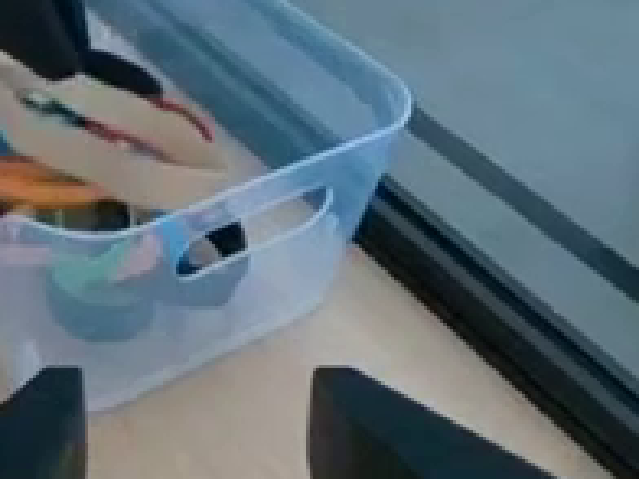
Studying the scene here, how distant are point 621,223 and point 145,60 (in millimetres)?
1526

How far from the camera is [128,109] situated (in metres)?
0.384

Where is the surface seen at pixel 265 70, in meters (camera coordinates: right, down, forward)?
(-0.022, -0.063, 0.400)

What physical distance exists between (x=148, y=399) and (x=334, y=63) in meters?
0.127

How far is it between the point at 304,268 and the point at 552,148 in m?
1.740

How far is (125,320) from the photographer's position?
0.970ft

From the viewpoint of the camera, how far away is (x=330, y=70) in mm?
364

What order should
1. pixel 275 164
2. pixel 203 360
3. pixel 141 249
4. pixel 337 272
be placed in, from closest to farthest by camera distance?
pixel 141 249, pixel 203 360, pixel 337 272, pixel 275 164

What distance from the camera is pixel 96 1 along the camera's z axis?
475mm

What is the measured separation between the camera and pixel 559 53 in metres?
2.288

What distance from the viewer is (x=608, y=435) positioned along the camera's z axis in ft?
1.124

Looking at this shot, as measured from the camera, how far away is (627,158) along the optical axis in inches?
79.96

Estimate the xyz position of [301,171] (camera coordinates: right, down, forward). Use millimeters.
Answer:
(-6, -19, 300)

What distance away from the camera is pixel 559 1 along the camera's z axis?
246.8 centimetres

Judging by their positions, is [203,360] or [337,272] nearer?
[203,360]

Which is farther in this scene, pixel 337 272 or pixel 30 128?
pixel 337 272

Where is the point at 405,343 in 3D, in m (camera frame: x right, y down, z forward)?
(0.026, 0.035, 0.367)

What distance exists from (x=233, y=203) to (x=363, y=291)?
104 mm

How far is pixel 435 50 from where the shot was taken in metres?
2.224

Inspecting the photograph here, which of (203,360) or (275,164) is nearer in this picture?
(203,360)

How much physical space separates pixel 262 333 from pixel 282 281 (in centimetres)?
2.5

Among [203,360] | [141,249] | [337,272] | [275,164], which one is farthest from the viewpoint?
[275,164]

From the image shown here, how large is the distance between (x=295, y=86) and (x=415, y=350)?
10.3 centimetres
